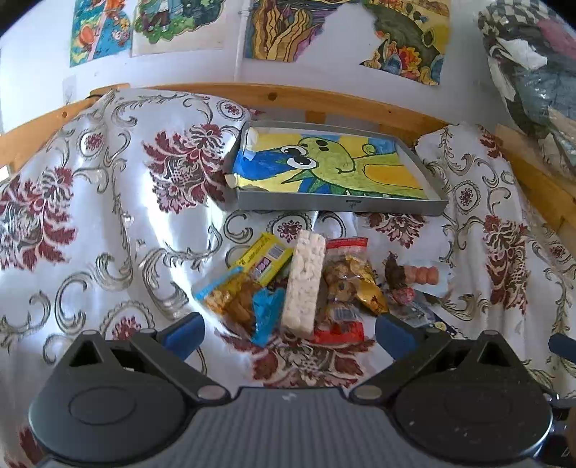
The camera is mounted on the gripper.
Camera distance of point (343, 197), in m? 0.364m.
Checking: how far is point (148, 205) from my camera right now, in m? 0.303m.
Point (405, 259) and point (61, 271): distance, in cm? 45.2cm.
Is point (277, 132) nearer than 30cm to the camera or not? No.
